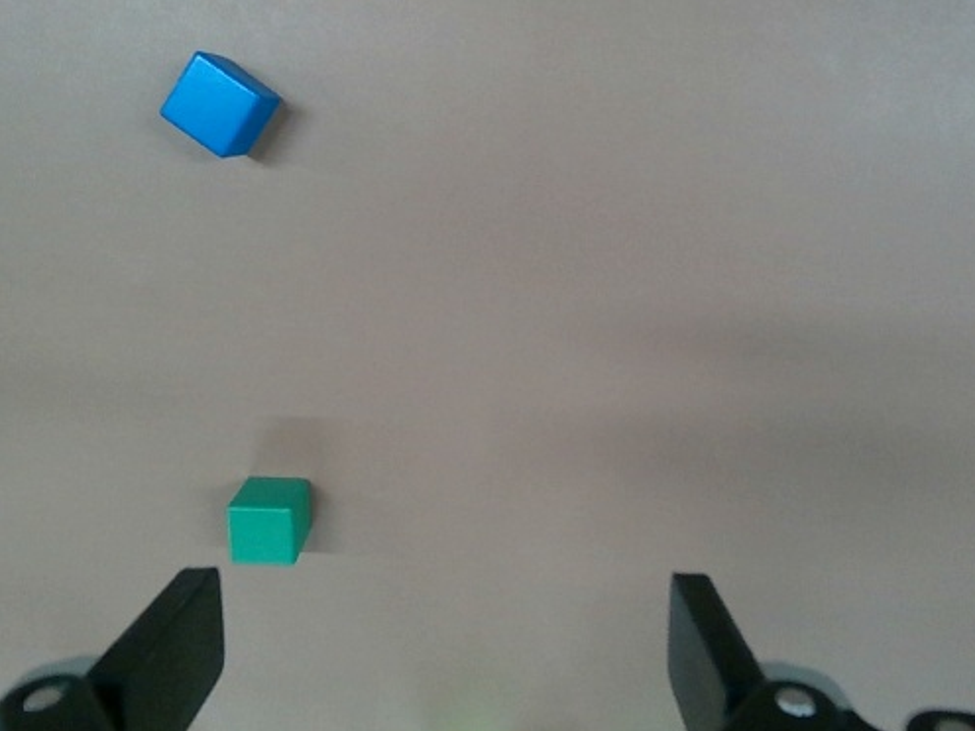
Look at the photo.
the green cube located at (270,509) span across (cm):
6.1
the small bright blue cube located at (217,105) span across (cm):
6.1
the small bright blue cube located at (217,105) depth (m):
0.488
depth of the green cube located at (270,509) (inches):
22.5
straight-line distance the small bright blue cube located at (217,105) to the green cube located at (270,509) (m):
0.294
